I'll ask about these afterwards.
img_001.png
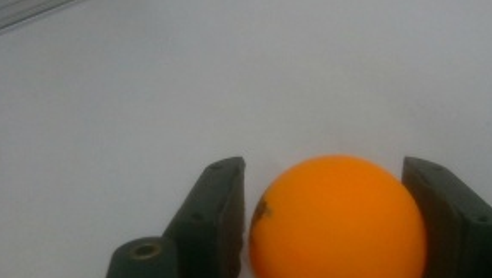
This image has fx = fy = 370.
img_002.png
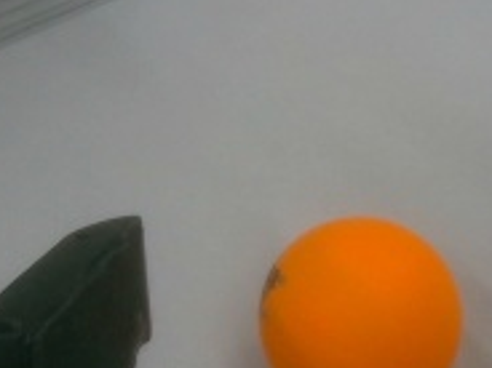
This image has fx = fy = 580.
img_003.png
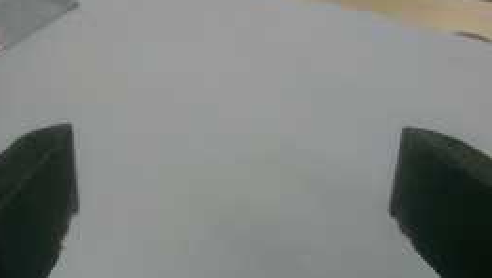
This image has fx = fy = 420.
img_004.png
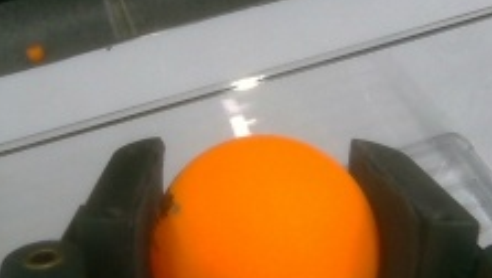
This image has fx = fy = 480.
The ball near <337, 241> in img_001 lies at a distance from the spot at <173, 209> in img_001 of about 0.070 meters.
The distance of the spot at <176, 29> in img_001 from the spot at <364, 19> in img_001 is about 0.084 meters.
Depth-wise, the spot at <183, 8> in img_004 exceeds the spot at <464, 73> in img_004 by 1.093 meters.
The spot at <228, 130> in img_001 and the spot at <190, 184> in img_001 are 0.025 meters apart.
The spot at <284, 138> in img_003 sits 0.272 meters from the camera.
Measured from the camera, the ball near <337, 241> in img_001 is 0.063 meters away.
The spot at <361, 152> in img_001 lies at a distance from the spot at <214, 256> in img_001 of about 0.074 meters.
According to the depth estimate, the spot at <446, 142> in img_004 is 0.226 meters from the camera.
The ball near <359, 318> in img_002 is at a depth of 0.098 meters.
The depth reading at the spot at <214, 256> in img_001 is 0.065 meters.
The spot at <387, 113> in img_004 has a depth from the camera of 0.229 meters.
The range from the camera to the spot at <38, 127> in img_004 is 0.233 meters.
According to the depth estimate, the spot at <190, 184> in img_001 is 0.125 meters from the camera.
